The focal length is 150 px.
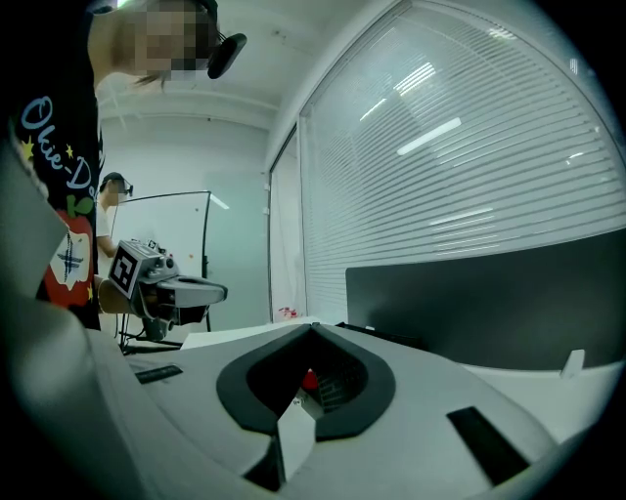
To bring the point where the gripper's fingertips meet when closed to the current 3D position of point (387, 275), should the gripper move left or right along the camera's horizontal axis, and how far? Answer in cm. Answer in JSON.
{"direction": "right", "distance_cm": 24.3}

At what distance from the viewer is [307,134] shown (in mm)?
1026

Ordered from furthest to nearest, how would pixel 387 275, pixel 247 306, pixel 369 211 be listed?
pixel 247 306 → pixel 369 211 → pixel 387 275

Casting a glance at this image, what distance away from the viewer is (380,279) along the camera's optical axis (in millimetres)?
455

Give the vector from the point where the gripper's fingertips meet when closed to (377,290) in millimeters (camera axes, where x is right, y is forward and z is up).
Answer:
(221, 355, -84)

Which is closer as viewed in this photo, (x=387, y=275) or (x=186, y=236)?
(x=387, y=275)

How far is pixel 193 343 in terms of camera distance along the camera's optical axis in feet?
1.230

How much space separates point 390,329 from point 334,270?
37.4 centimetres

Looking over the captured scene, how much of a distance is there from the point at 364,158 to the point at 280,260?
4.216 ft

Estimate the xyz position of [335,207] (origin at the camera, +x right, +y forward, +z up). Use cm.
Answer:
(11.5, 72.1, 21.1)

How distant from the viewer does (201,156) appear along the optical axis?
1554 millimetres

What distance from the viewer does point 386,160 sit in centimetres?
47.6

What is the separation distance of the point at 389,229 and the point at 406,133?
0.367 meters

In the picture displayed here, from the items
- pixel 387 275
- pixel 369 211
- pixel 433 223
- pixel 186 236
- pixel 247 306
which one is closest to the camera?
pixel 433 223

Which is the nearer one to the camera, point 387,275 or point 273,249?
point 387,275

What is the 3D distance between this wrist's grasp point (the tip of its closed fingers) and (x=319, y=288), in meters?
0.712

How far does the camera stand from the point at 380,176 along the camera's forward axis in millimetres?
505

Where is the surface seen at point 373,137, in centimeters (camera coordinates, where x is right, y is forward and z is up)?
(26.0, 52.3, 48.7)

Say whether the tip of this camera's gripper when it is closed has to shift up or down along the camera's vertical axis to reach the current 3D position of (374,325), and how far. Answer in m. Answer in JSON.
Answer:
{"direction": "down", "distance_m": 0.209}

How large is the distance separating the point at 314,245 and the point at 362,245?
0.347m

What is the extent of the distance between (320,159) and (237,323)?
1.717m

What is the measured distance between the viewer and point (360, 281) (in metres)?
0.523

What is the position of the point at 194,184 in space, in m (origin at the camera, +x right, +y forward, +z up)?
(-1.486, 1.468, 0.820)

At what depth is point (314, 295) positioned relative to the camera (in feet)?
2.733

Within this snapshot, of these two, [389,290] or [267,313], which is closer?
[389,290]

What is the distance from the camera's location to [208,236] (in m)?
1.441

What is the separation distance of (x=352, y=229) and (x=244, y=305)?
143.7 cm
